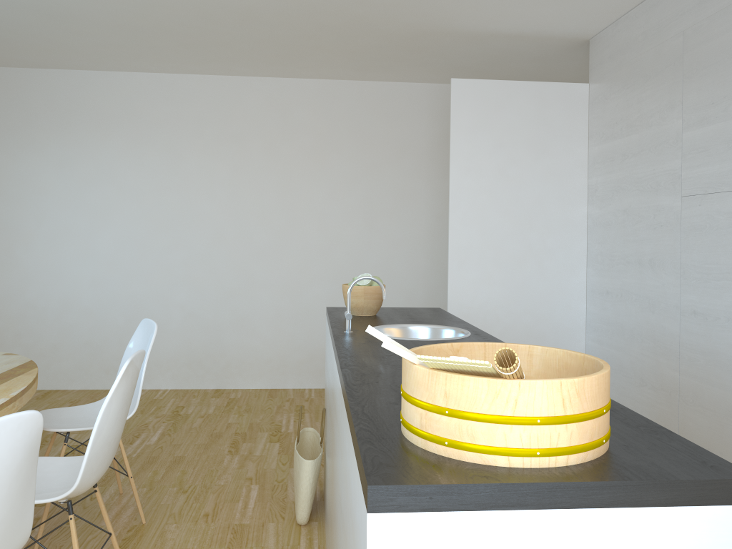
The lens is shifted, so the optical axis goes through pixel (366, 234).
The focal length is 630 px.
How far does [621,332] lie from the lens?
3.84m

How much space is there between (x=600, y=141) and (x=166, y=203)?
3.50 meters

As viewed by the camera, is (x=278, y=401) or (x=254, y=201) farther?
(x=254, y=201)

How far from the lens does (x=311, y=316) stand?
5.52 metres

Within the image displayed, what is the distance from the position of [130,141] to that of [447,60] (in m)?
2.74

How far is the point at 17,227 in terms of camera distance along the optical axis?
209 inches

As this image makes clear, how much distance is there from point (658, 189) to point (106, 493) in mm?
3311

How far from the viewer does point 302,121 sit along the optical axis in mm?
5519

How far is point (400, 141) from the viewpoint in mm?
5595

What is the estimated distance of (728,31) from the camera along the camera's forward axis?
2.89 m

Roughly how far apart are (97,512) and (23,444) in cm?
179

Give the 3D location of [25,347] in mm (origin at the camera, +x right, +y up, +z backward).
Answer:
(-2856, -949, -5304)

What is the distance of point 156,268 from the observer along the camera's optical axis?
213 inches

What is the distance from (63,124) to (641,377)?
189 inches

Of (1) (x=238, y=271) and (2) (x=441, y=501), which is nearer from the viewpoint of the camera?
(2) (x=441, y=501)

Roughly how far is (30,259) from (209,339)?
1.64 meters

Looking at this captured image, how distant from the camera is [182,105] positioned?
5.43 meters

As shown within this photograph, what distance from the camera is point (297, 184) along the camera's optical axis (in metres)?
5.51

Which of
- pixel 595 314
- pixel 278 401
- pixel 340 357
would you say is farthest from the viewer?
pixel 278 401

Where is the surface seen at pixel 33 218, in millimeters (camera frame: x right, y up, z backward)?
(-2791, 136, -5318)

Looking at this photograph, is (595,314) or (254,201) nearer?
(595,314)

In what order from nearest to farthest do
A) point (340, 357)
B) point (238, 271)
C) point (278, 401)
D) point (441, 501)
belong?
point (441, 501) → point (340, 357) → point (278, 401) → point (238, 271)

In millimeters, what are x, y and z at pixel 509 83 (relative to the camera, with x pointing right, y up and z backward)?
(973, 1022, -4294)
